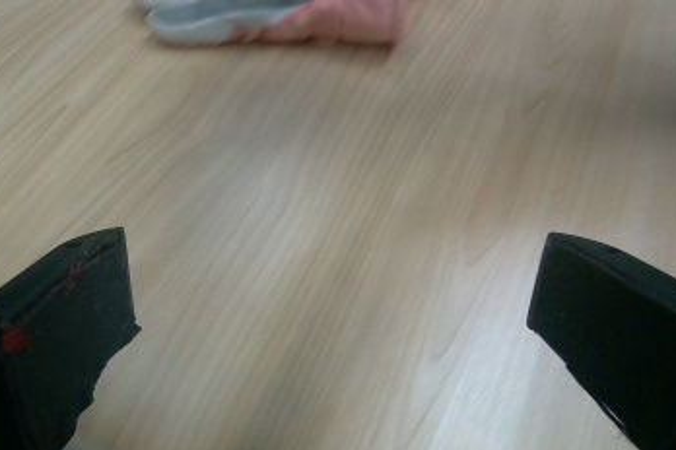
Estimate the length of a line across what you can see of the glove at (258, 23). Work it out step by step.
Real span ~ 17.9 cm
Endpoints: (148, 23), (403, 23)
Span in the image = 403 - 148 = 255 px
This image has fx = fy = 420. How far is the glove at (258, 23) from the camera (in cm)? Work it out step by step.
Distance from the camera = focal length * real span / span in the image = 420 * 17.9 / 255 = 29.5 cm
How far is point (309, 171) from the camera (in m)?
0.263
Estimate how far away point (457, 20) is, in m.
0.328
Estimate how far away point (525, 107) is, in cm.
28.7
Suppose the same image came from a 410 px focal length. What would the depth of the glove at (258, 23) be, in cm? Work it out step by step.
Distance from the camera = focal length * real span / span in the image = 410 * 17.9 / 255 = 28.8 cm
